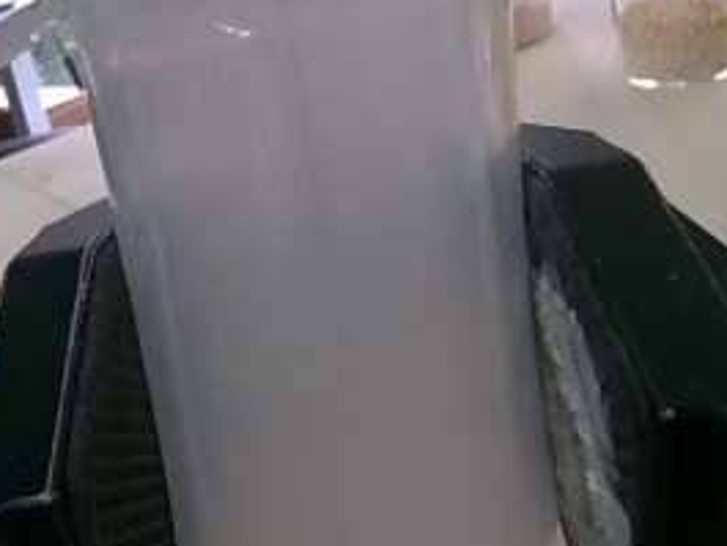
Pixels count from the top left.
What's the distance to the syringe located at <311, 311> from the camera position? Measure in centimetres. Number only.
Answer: 7.8
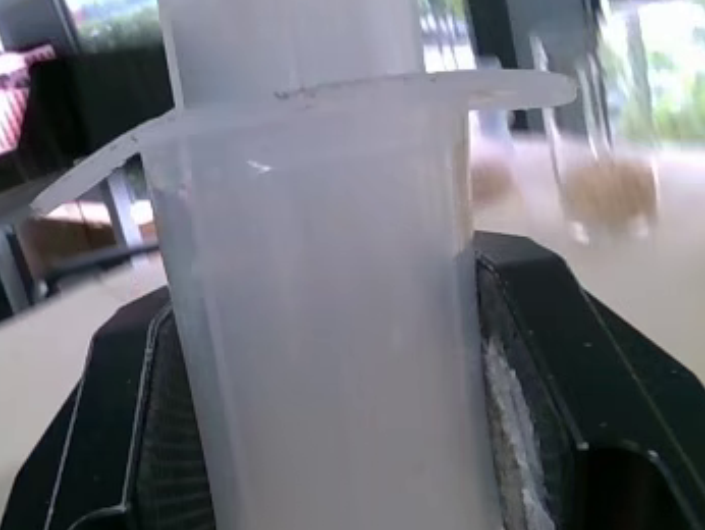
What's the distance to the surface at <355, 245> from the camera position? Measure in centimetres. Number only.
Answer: 7.5
